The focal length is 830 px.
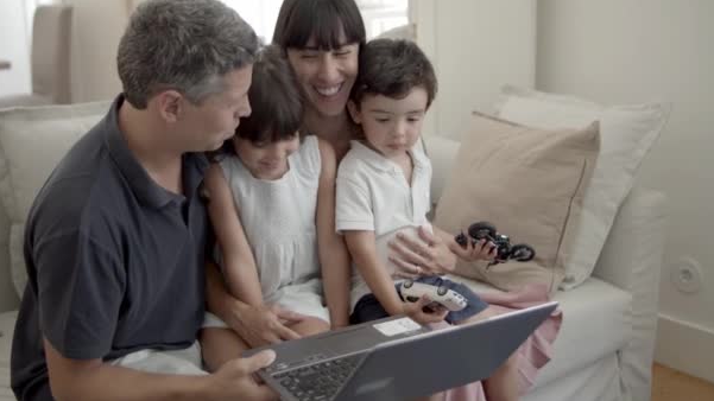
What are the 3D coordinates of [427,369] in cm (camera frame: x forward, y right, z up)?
(120, 10, -25)

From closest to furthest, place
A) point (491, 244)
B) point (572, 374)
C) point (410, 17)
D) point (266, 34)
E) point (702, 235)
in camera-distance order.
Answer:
point (491, 244) < point (572, 374) < point (702, 235) < point (410, 17) < point (266, 34)

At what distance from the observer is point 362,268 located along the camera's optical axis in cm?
160

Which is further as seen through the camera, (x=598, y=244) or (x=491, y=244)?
(x=598, y=244)

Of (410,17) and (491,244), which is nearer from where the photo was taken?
(491,244)

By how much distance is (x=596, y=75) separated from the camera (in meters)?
2.62

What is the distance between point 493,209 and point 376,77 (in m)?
0.52

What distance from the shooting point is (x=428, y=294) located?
1.48m

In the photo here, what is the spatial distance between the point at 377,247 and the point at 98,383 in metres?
0.62

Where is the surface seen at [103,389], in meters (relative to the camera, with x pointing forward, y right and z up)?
(1.28, -0.39, -0.29)

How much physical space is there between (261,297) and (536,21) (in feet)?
5.21

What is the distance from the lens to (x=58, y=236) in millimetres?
1204

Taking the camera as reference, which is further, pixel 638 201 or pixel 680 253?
pixel 680 253

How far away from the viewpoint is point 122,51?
126 centimetres

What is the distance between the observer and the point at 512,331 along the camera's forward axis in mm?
1266

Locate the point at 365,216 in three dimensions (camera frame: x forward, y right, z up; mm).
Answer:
(1615, 16, -31)

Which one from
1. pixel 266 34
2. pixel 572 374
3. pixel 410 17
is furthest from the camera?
pixel 266 34

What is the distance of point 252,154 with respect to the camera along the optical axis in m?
1.51

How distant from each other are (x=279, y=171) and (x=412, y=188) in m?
0.32

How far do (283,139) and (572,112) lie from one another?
98 cm

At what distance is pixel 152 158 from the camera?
1362 millimetres

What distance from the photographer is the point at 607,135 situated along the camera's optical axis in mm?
2069

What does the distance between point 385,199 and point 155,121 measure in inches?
21.7
